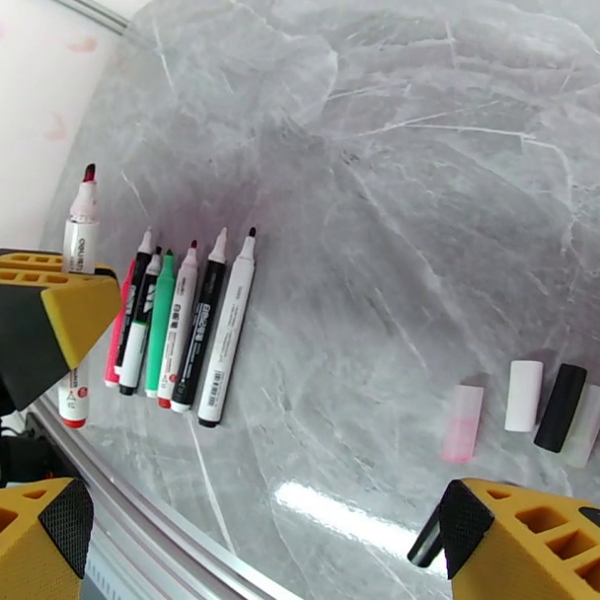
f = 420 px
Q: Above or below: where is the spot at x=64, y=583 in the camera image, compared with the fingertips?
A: below
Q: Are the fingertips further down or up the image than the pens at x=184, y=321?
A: down
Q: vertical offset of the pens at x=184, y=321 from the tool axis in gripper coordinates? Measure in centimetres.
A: down by 7.1 cm
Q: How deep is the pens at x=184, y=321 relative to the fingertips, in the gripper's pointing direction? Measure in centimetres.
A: 21.4 cm
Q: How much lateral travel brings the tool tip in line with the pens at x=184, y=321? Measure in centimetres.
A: left by 6.2 cm
